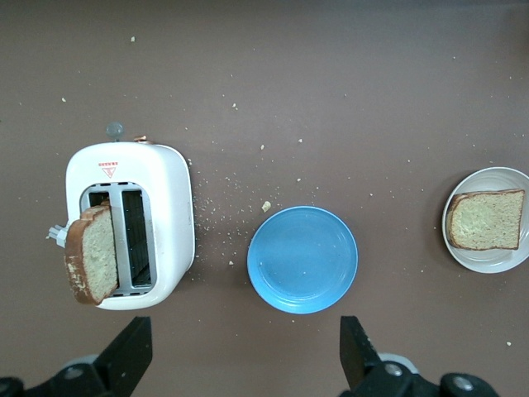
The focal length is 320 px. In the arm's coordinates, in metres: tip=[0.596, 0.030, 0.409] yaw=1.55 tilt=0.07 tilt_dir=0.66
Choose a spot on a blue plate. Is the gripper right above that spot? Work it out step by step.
Blue plate: pixel (303, 252)
Going straight down, the gripper lands at: (252, 204)
Gap right in the picture ~ 0.092 m
Gap up in the picture ~ -0.090 m
Picture right, in the arm's axes = (cos(yaw), sin(yaw)) = (cos(1.55), sin(1.55)) = (0.021, 1.000)
Picture up, in the arm's axes = (-sin(yaw), cos(yaw)) = (-1.000, 0.021)
Move = gap right * picture right + gap up * picture up = 0.092 * (0.021, 1.000) + (-0.090) * (-1.000, 0.021) = (0.092, 0.090) m
New position = tip + move = (0.596, 0.030) + (0.092, 0.090) = (0.688, 0.120) m
Length of the move = sqrt(0.092**2 + 0.090**2) = 0.129 m
Lined up (within 0.02 m)? 0.129 >= 0.02, so no
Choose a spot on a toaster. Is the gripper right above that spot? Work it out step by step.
Toaster: pixel (142, 175)
Going straight down, the gripper lands at: (252, 204)
Gap right in the picture ~ -0.135 m
Gap up in the picture ~ 0.064 m
Picture right, in the arm's axes = (cos(yaw), sin(yaw)) = (cos(1.55), sin(1.55)) = (0.021, 1.000)
Picture up, in the arm's axes = (-sin(yaw), cos(yaw)) = (-1.000, 0.021)
Move = gap right * picture right + gap up * picture up = -0.135 * (0.021, 1.000) + 0.064 * (-1.000, 0.021) = (-0.067, -0.134) m
New position = tip + move = (0.596, 0.030) + (-0.067, -0.134) = (0.529, -0.104) m
Length of the move = sqrt((-0.067)**2 + (-0.134)**2) = 0.150 m
Lined up (within 0.02 m)? 0.150 >= 0.02, so no
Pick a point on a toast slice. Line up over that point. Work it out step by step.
Toast slice: pixel (91, 262)
Going straight down, the gripper lands at: (252, 204)
Gap right in the picture ~ -0.179 m
Gap up in the picture ~ -0.029 m
Picture right, in the arm's axes = (cos(yaw), sin(yaw)) = (cos(1.55), sin(1.55)) = (0.021, 1.000)
Picture up, in the arm's axes = (-sin(yaw), cos(yaw)) = (-1.000, 0.021)
Move = gap right * picture right + gap up * picture up = -0.179 * (0.021, 1.000) + (-0.029) * (-1.000, 0.021) = (0.025, -0.180) m
New position = tip + move = (0.596, 0.030) + (0.025, -0.180) = (0.621, -0.150) m
Length of the move = sqrt(0.025**2 + (-0.180)**2) = 0.182 m
Lined up before the move (within 0.02 m)? 0.182 >= 0.02, so no
